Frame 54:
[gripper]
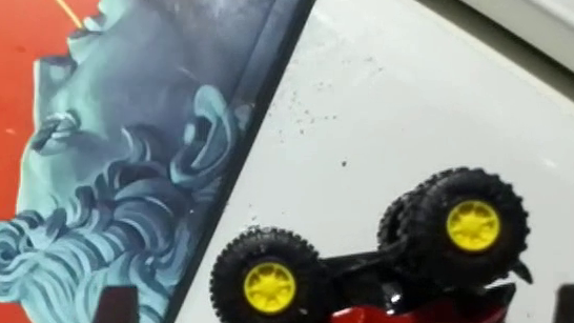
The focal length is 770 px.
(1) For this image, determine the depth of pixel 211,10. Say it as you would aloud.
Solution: twenty-seven centimetres
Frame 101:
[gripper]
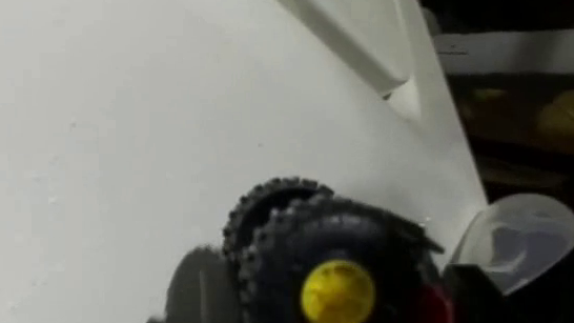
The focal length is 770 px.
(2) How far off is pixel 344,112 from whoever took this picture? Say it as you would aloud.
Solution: twenty-six centimetres
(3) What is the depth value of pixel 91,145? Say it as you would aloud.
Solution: seventeen centimetres
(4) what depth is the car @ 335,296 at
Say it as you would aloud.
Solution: fourteen centimetres
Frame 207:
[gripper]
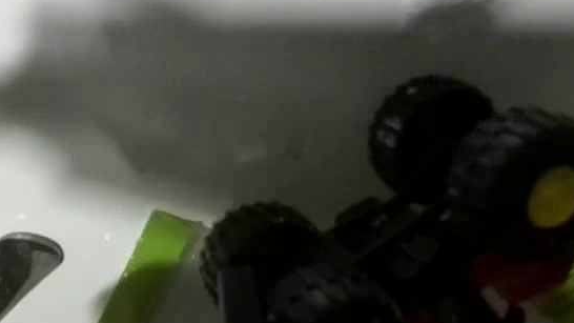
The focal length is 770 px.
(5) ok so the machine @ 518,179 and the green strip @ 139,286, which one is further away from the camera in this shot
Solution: the green strip
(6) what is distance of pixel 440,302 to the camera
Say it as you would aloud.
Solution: sixteen centimetres
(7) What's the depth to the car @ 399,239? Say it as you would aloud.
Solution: seventeen centimetres
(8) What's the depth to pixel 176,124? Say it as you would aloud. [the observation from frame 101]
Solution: nineteen centimetres
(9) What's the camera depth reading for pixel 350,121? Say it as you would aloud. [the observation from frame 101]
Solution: twenty-six centimetres
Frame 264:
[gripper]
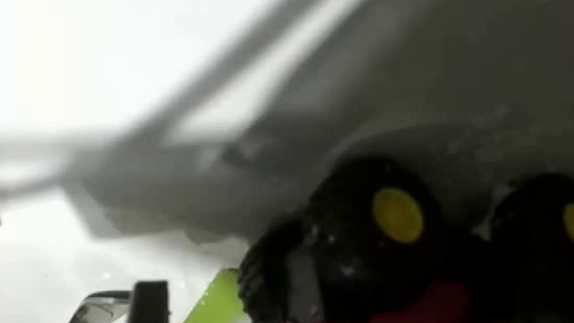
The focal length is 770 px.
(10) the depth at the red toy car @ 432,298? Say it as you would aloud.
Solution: seventeen centimetres
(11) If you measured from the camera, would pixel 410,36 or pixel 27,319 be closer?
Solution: pixel 410,36
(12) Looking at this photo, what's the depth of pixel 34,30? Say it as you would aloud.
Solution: twelve centimetres
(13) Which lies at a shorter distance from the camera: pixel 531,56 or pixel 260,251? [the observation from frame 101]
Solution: pixel 260,251
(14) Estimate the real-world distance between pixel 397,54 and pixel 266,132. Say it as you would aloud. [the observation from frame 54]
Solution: five centimetres
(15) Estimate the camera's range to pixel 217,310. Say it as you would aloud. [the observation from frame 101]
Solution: fourteen centimetres
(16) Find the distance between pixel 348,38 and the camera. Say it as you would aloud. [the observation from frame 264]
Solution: thirteen centimetres
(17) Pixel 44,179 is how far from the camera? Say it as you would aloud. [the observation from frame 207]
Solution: nineteen centimetres
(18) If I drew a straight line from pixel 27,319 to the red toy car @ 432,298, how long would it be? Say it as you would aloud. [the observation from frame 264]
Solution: fourteen centimetres
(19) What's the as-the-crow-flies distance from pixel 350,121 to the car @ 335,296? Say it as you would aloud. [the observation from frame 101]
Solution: thirteen centimetres
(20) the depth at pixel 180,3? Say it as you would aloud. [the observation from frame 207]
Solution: seventeen centimetres
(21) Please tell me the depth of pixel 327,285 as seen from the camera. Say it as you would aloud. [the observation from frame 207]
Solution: fifteen centimetres
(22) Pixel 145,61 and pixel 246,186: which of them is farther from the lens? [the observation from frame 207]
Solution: pixel 246,186
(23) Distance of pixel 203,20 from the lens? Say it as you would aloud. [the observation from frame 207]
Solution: seventeen centimetres
